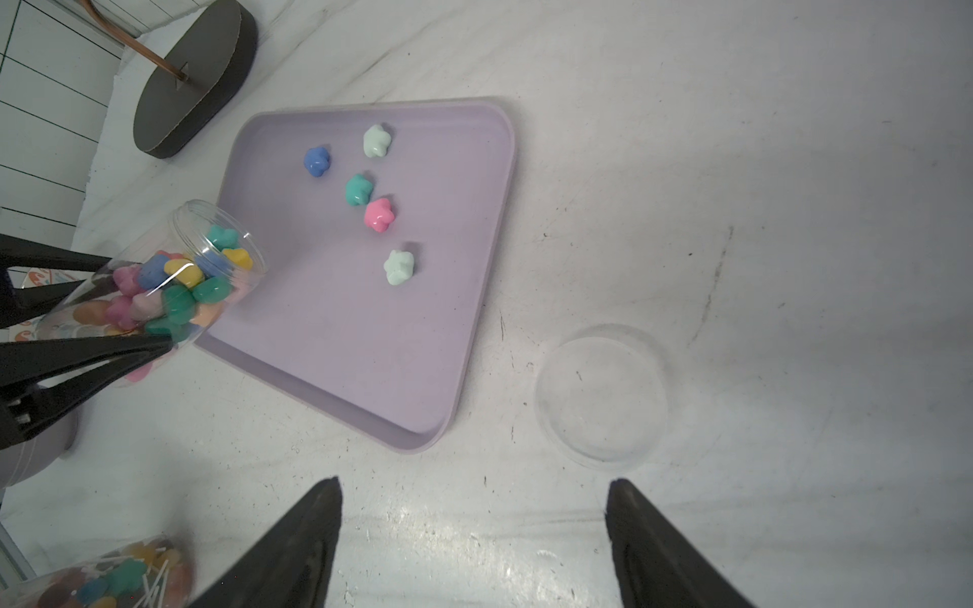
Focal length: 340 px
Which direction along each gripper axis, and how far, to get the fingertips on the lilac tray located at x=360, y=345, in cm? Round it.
left: 9 centimeters, down: 5 centimeters, forward: 15 centimeters

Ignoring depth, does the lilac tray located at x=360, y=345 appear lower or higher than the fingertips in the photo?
higher

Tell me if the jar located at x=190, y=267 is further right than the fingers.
no

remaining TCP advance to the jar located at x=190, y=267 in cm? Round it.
14 centimeters

